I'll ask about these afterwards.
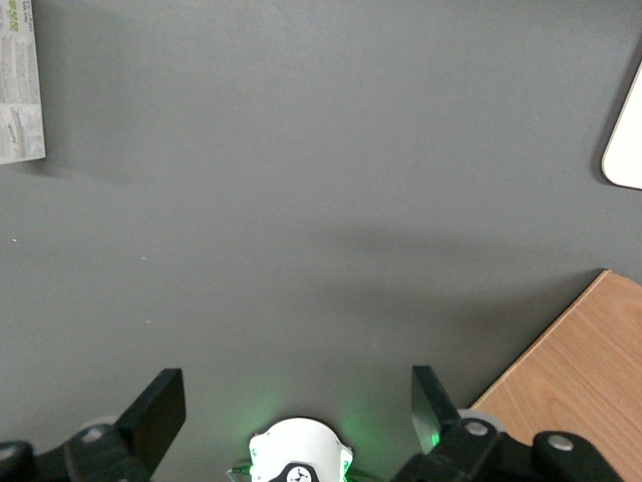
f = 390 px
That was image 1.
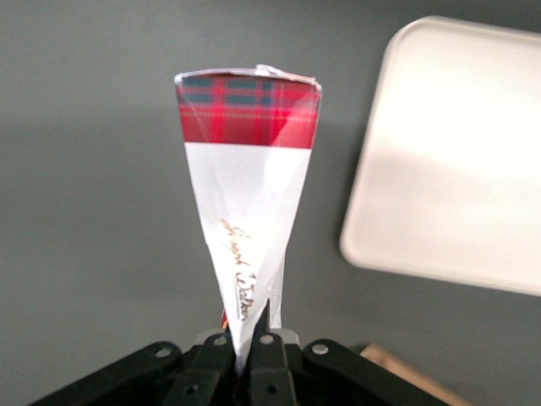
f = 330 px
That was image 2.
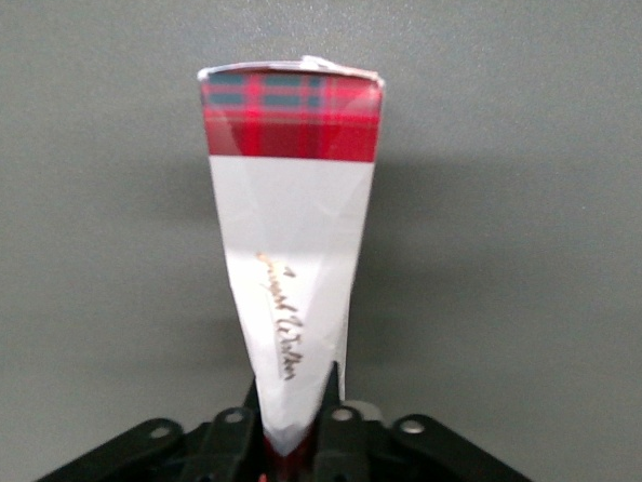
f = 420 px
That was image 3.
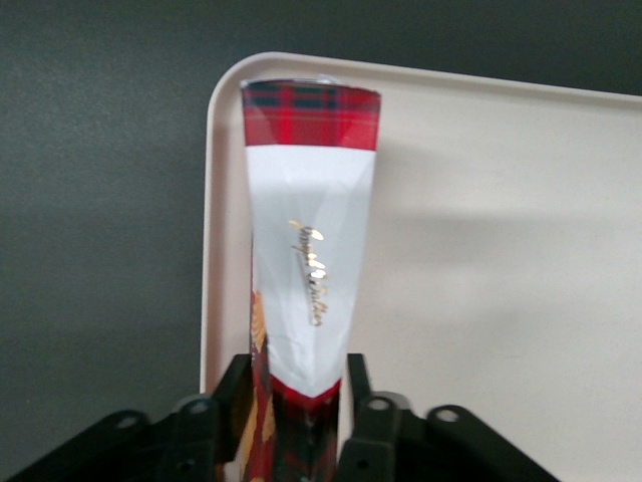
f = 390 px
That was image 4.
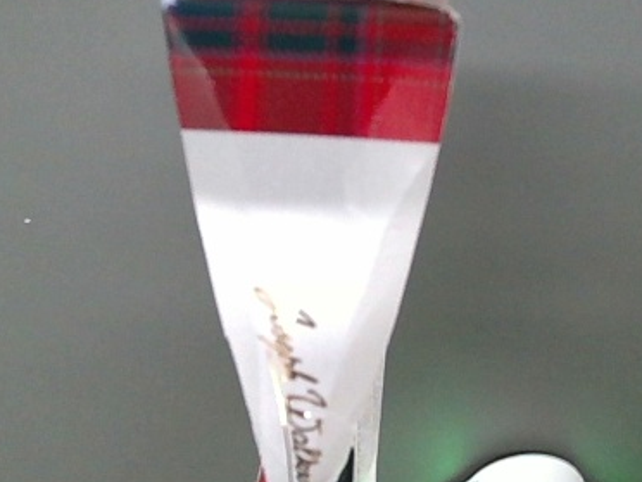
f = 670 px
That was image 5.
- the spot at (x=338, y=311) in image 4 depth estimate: 12 centimeters
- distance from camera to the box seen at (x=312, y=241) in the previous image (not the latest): 12 centimeters
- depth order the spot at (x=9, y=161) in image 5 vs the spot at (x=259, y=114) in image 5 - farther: The spot at (x=9, y=161) in image 5
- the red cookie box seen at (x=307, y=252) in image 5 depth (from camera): 12 centimeters
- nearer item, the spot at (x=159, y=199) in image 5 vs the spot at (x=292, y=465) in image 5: The spot at (x=292, y=465) in image 5
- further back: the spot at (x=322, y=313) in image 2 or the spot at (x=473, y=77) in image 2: The spot at (x=322, y=313) in image 2
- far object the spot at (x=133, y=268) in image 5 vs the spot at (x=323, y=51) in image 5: The spot at (x=133, y=268) in image 5
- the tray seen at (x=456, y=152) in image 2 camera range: 35 centimeters
